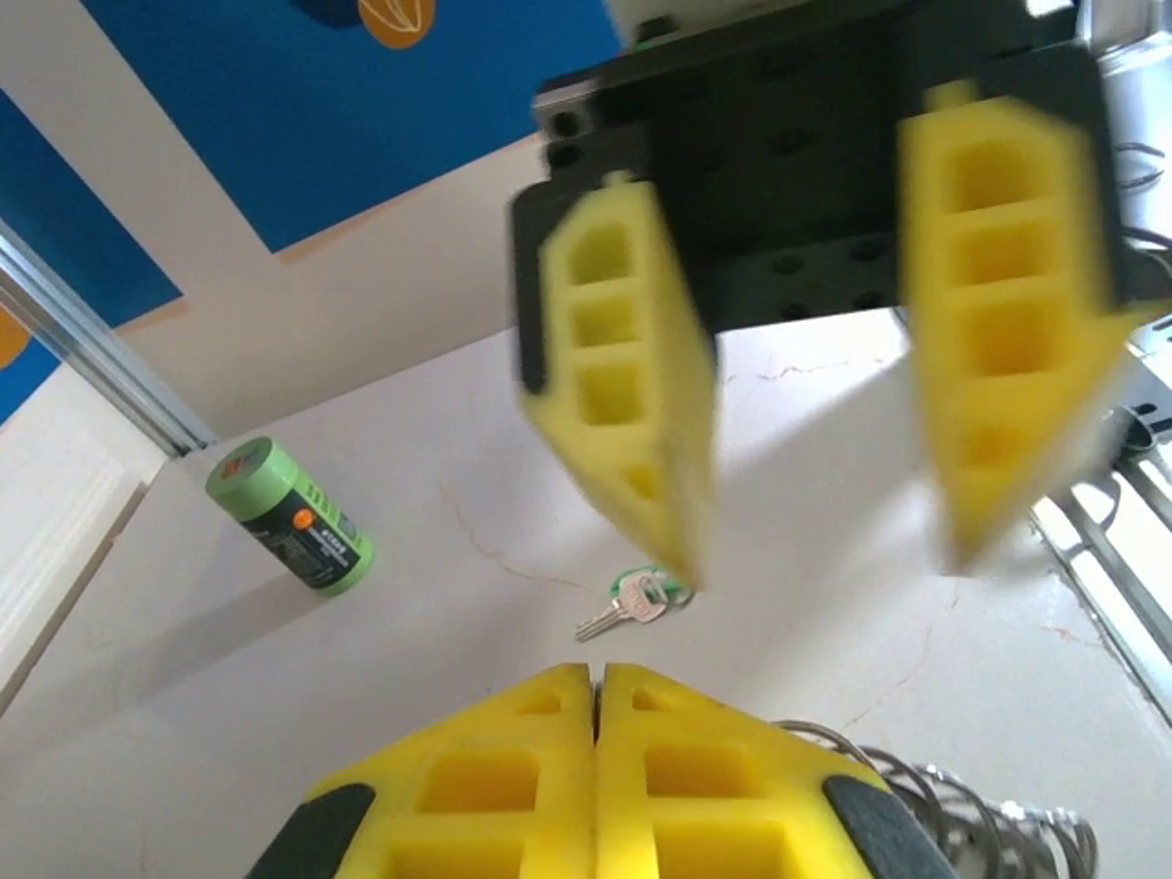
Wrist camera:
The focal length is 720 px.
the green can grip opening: 4.6 cm
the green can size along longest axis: 11.4 cm
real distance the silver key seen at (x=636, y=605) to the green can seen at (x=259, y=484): 23.3 cm
